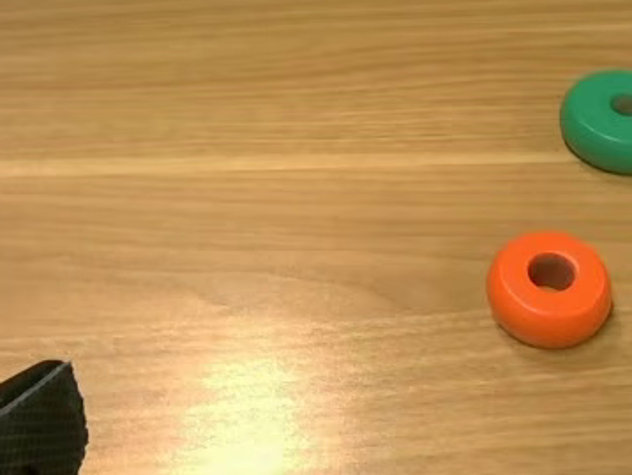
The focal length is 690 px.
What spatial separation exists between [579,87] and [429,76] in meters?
0.08

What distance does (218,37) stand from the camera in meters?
0.39

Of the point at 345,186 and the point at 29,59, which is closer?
the point at 345,186

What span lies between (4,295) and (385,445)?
159mm

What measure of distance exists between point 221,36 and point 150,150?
0.10m

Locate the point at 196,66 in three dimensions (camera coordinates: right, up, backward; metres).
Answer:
(-0.064, 0.093, -0.375)

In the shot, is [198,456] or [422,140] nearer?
[198,456]

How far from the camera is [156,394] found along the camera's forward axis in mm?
246

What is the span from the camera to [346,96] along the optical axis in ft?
1.13

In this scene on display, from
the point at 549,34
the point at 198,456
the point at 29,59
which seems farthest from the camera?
the point at 29,59

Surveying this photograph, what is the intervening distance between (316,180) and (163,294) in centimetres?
8.0

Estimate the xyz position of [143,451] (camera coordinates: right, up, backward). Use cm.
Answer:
(-5.3, -6.7, -23.3)

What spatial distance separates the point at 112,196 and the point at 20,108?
0.307ft

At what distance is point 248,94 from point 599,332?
0.21 m

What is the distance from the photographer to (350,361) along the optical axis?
245 millimetres

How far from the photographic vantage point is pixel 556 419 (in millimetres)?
220

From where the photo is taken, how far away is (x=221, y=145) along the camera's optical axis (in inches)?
12.97

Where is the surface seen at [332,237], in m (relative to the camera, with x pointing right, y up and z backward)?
(0.007, 0.000, -0.283)

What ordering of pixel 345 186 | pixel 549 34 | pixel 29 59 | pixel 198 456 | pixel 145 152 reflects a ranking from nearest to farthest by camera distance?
pixel 198 456
pixel 345 186
pixel 145 152
pixel 549 34
pixel 29 59

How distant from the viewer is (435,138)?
12.44 inches

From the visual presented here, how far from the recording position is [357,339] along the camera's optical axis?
0.25 m

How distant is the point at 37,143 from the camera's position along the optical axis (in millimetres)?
345

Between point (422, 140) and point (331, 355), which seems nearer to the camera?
point (331, 355)
